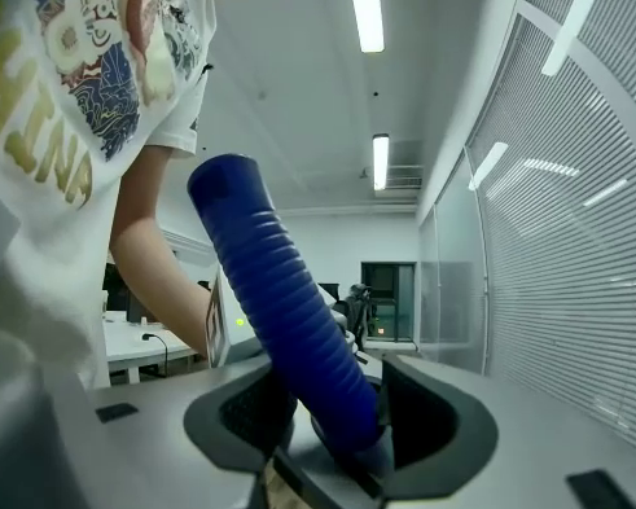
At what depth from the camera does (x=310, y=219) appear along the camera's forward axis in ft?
15.09

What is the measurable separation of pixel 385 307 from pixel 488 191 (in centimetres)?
343.3

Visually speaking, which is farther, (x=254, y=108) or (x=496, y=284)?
(x=254, y=108)

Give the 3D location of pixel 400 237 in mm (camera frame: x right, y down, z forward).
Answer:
(1778, -371, 3966)

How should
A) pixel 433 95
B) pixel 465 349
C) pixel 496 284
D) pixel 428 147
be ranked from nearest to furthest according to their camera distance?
pixel 496 284 → pixel 465 349 → pixel 433 95 → pixel 428 147

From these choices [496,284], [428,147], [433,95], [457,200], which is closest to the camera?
[496,284]

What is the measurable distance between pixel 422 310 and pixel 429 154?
8.928 feet

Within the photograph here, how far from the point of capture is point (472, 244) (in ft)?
4.56

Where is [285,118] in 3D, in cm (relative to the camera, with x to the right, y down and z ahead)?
(-54.5, -213.0, 273.6)

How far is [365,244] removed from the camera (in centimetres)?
416.0

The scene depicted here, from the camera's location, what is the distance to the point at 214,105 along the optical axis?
2405mm

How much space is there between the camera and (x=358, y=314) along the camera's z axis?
2.00m

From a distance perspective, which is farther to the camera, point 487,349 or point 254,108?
point 254,108

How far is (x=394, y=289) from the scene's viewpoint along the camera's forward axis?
4054 millimetres

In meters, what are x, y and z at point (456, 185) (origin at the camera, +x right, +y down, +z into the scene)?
(1.435, -0.737, 1.697)

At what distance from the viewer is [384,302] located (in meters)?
4.08

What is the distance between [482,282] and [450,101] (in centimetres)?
192.0

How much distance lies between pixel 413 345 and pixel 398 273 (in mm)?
1565

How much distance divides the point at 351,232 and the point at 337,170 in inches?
54.26

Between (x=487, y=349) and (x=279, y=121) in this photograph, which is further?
(x=279, y=121)

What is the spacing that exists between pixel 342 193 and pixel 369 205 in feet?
2.45

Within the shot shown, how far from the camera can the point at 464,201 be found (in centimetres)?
153.3

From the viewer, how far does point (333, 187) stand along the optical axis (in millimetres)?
4507
